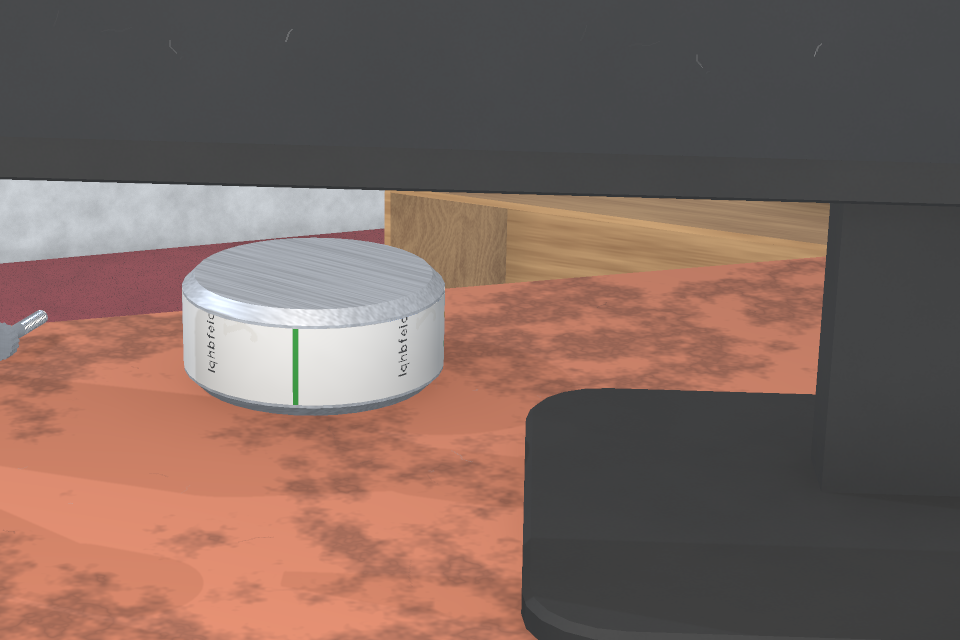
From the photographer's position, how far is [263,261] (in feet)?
2.32

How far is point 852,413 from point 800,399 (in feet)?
0.25

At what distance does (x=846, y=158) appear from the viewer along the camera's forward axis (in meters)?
0.56

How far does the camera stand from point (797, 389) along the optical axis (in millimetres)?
703

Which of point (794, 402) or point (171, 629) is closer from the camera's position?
point (171, 629)

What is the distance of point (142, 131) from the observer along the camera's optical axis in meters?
0.56

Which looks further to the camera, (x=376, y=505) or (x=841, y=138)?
(x=376, y=505)

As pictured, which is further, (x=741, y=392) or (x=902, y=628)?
(x=741, y=392)

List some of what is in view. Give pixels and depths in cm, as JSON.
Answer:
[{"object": "can", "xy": [313, 325], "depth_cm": 65.8}]

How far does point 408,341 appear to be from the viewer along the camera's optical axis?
2.212ft

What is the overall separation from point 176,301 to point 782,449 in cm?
311.5

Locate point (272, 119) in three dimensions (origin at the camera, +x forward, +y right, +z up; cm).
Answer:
(55.8, -5.4, 5.2)

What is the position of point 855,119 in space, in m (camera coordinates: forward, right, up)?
(0.553, 0.097, 0.052)

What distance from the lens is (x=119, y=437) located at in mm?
651

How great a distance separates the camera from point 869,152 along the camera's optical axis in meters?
0.56

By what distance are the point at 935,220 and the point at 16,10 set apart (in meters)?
0.25

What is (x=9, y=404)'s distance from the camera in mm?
675

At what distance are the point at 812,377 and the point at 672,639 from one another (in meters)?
0.22
